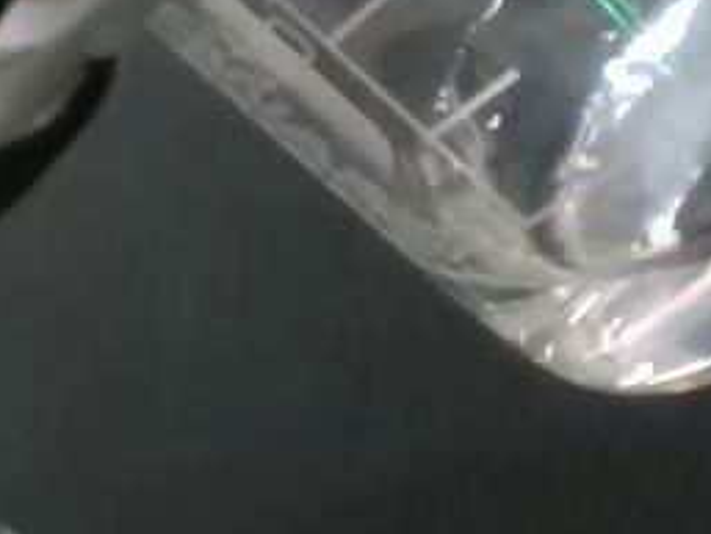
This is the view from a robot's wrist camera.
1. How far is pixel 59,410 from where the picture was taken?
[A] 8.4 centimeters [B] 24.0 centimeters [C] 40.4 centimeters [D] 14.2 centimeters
[C]
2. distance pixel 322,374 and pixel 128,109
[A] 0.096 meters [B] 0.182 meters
[B]
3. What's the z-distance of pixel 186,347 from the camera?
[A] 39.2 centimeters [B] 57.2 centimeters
[A]
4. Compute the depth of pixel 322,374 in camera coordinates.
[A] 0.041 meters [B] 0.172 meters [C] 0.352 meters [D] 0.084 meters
[C]
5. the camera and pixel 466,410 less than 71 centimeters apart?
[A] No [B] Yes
[B]
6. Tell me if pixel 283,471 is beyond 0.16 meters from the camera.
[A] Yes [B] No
[A]
